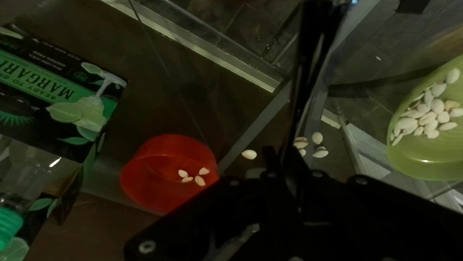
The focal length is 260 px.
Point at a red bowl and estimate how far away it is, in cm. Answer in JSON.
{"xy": [173, 145], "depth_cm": 29.9}
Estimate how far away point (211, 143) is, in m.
0.351
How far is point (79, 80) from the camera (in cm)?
23.7
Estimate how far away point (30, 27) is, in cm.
24.5
